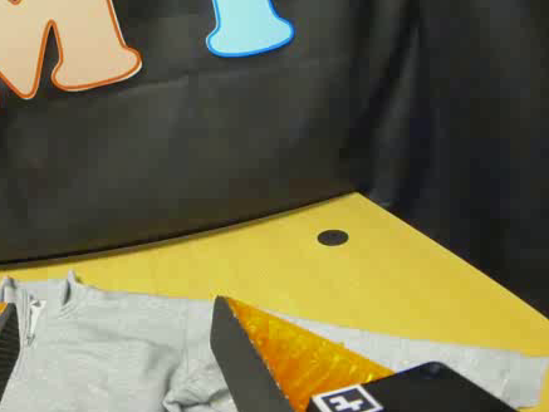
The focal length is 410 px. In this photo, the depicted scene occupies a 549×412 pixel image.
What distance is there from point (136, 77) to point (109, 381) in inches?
19.90

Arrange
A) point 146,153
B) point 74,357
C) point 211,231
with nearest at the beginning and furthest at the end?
point 74,357, point 146,153, point 211,231

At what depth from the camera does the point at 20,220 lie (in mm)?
585

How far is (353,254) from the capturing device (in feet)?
2.207

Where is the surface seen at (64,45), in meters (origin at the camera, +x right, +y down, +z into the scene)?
(-0.305, -0.276, 0.503)

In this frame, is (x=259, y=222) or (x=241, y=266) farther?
(x=259, y=222)

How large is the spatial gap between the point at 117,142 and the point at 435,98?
0.786m

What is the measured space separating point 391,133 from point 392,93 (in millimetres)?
103

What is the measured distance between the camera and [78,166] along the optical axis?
0.593 metres

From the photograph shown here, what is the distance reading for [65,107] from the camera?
0.545m

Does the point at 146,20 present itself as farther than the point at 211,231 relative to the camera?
No

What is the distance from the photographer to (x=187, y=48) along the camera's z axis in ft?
2.016

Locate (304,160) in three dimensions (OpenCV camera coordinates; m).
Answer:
(0.062, -0.099, 0.804)

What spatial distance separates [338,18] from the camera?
2.428 feet

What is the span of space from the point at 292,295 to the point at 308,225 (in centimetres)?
23.1

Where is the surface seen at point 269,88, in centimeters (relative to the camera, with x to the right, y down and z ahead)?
(-0.1, -23.6, 70.9)

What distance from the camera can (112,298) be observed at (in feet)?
1.710

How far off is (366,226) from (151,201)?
0.400m

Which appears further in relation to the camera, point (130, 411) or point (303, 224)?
point (303, 224)

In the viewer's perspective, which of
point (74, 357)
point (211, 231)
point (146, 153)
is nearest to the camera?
point (74, 357)

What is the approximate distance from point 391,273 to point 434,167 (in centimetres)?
53.6

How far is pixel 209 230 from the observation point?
2.509 ft

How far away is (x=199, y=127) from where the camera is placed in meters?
0.666
